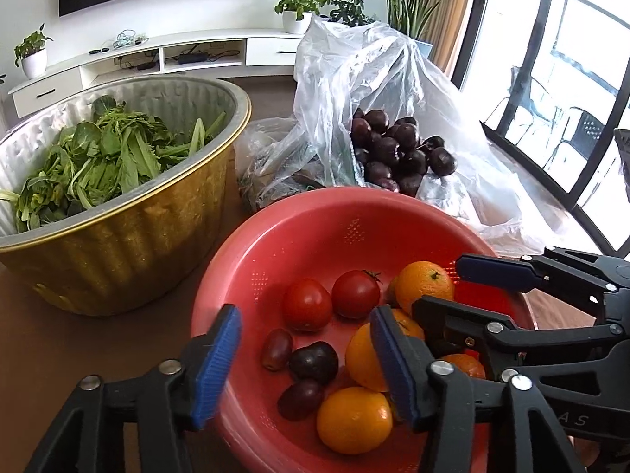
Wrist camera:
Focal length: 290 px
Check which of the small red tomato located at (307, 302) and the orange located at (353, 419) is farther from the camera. small red tomato
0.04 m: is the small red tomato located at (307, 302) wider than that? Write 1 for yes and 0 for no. 0
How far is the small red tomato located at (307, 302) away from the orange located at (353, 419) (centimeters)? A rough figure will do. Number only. 7
